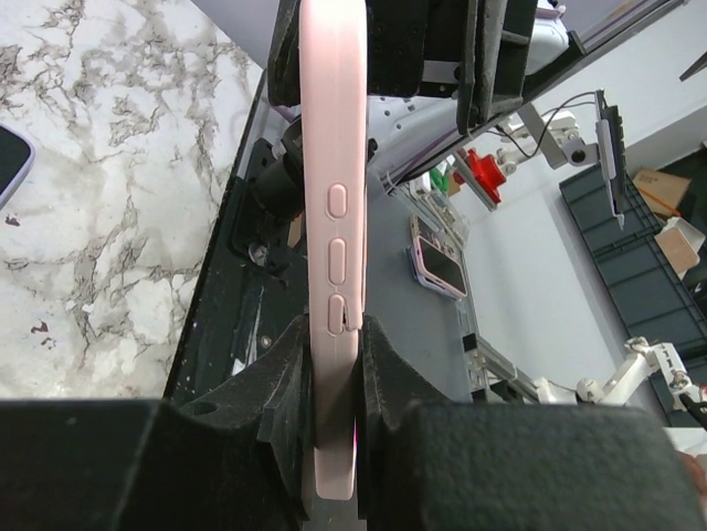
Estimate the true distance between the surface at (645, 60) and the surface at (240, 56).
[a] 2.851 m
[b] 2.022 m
[a]
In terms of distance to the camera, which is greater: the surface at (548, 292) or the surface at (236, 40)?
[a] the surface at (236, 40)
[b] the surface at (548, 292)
[b]
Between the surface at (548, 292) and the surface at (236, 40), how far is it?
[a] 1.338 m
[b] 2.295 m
[b]
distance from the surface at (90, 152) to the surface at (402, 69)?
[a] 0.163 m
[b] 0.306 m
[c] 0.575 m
[b]
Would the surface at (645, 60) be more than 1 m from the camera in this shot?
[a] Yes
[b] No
[a]
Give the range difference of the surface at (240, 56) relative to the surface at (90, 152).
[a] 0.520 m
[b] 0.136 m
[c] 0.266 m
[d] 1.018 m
[c]
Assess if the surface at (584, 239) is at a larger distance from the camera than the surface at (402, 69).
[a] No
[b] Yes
[b]
